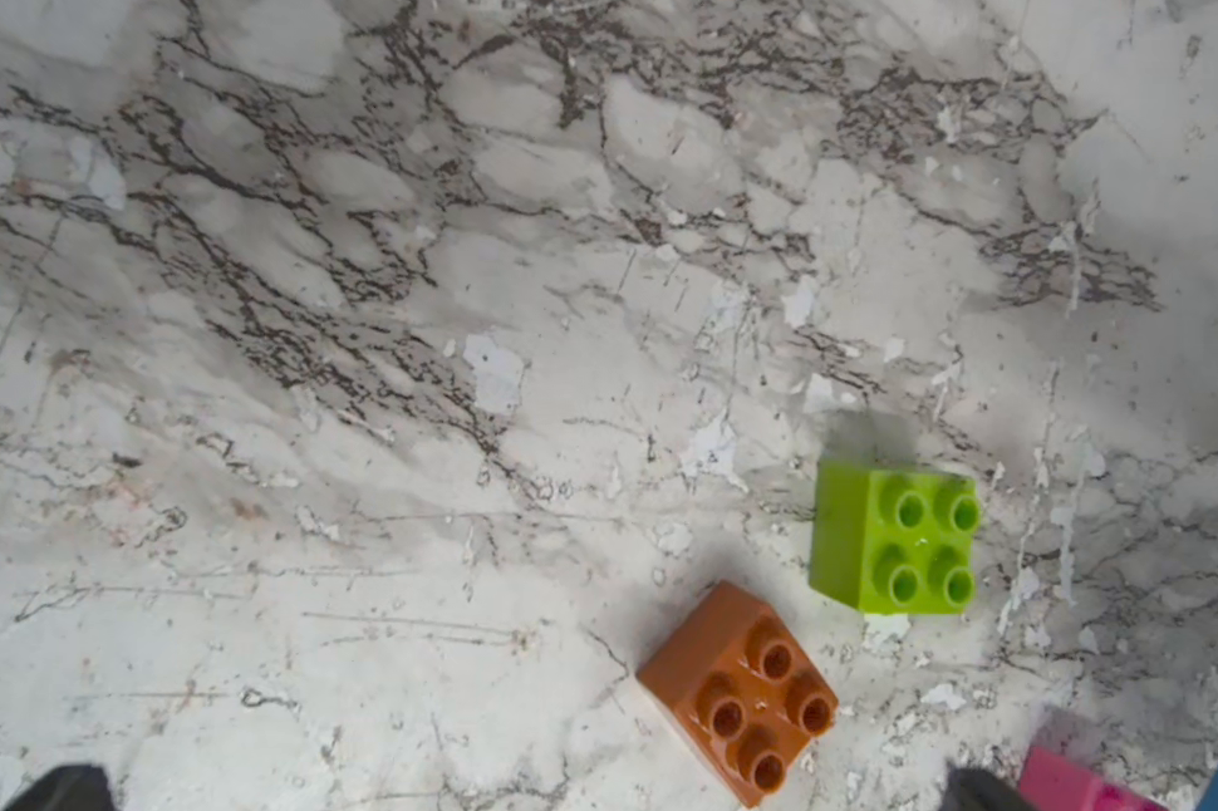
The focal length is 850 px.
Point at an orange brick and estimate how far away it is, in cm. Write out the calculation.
Pixel: (740, 696)
Edge pixels: (684, 738), (799, 644)
Span in the image = √((799 − 684)² + (738 − 644)²) = 149 px
Physical span ≈ 3.2 cm
Depth = focal length × physical span ÷ span in the image = 850 × 3.2 ÷ 149 = 18.3 cm
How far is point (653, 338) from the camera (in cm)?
20.3
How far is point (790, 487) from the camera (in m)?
0.215
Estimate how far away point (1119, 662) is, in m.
0.248
